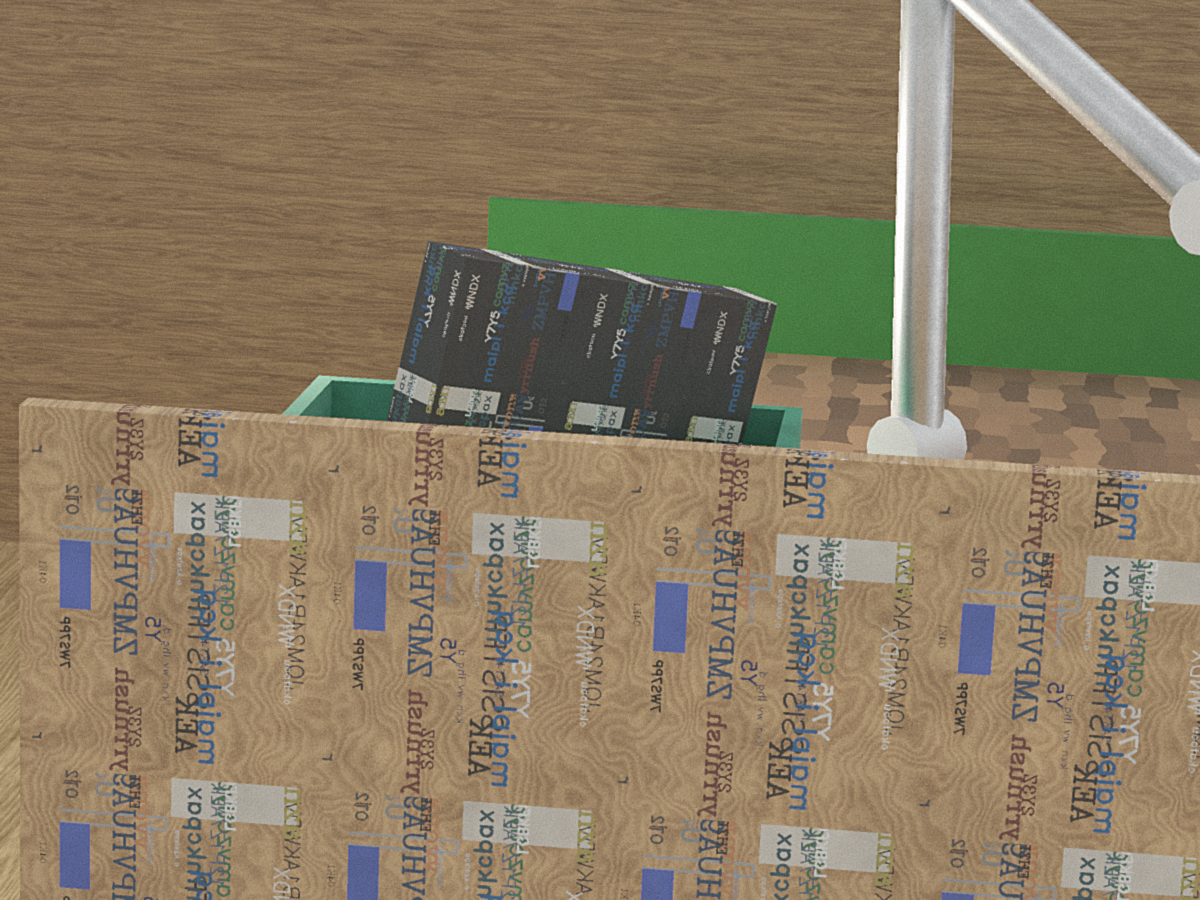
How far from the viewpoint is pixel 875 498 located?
184.4cm

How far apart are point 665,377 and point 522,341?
0.14m

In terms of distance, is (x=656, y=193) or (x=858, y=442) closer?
(x=858, y=442)

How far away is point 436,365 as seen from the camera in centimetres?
235.0

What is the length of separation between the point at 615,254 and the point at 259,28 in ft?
6.17

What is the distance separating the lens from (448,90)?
18.130 feet

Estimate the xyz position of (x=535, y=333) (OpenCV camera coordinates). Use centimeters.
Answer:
(-4.8, -8.7, 238.8)

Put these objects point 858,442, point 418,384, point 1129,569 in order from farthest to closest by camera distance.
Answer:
point 858,442
point 418,384
point 1129,569

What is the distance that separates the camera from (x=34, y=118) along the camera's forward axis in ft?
18.55

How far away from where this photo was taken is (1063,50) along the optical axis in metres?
2.49

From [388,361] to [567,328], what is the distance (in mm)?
3272

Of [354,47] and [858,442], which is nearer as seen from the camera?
[858,442]

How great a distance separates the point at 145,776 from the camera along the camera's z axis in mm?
1935

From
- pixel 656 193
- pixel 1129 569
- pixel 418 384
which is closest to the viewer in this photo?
pixel 1129 569

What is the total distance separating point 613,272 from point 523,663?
0.63 m

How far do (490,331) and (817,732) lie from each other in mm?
584

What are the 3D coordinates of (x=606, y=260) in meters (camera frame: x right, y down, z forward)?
(0.008, -0.229, 3.850)

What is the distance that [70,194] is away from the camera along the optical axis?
5.68 meters

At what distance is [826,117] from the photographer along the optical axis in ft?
17.83

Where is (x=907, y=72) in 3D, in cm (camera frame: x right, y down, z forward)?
(24.9, -30.6, 257.9)

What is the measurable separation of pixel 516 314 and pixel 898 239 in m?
0.40

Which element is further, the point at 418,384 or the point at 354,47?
the point at 354,47

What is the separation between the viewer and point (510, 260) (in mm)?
2372
